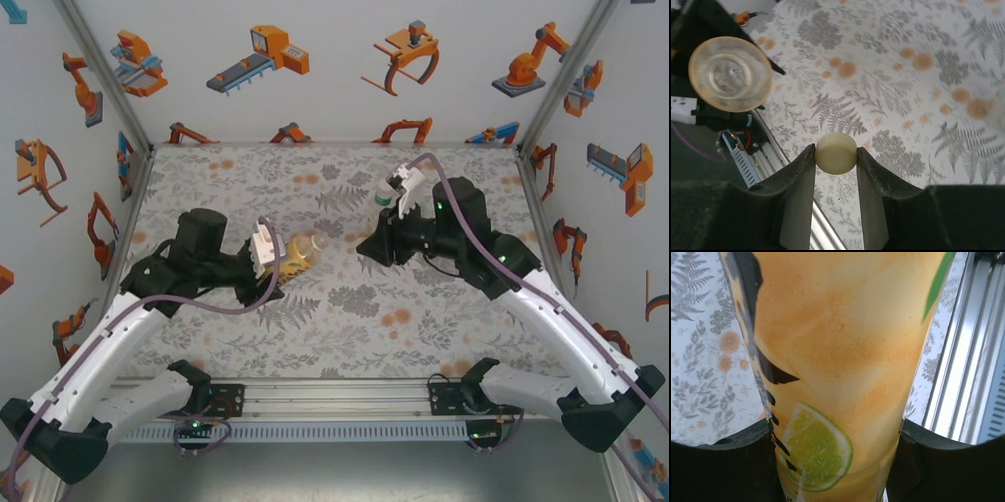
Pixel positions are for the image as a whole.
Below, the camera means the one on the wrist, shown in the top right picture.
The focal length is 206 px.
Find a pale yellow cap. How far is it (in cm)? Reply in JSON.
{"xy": [836, 152], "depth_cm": 13.5}
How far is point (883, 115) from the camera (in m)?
0.446
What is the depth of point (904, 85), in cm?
44.5
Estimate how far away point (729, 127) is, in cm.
52.0
